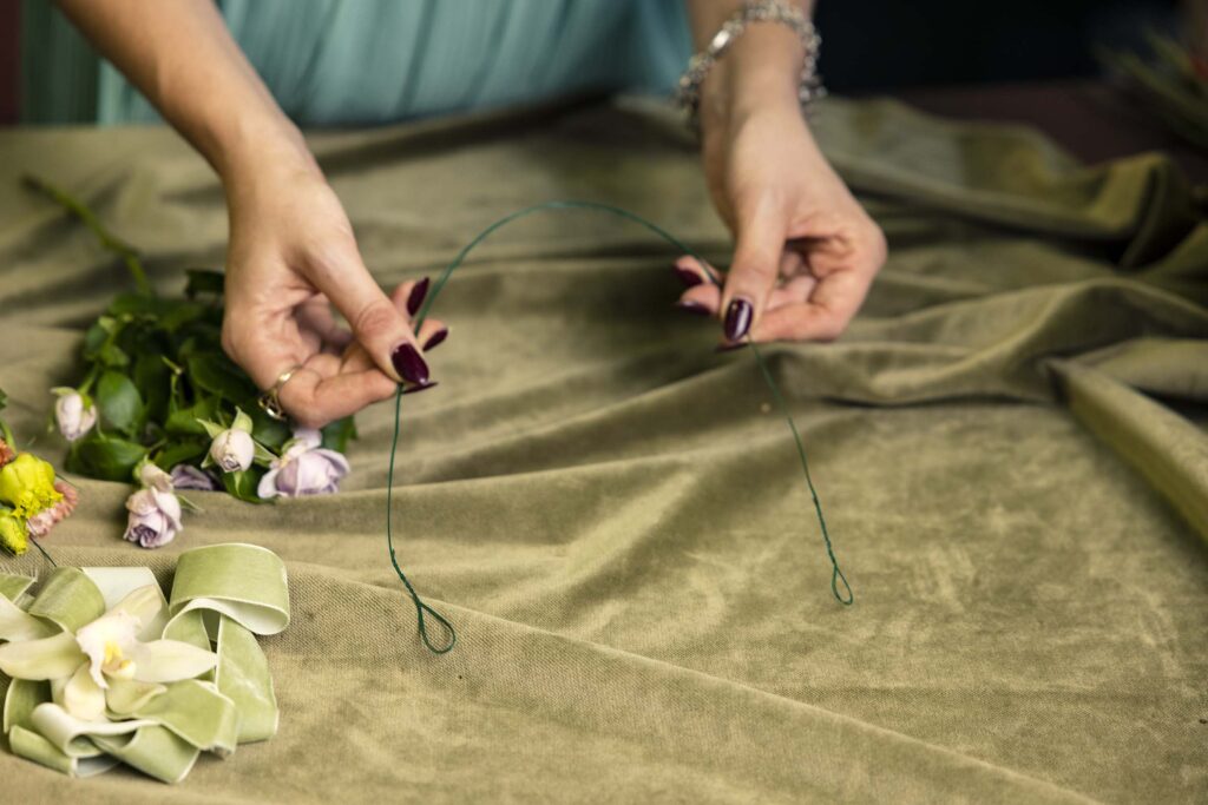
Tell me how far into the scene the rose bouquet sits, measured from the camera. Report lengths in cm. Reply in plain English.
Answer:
The rose bouquet sits about 99.9 centimeters away.
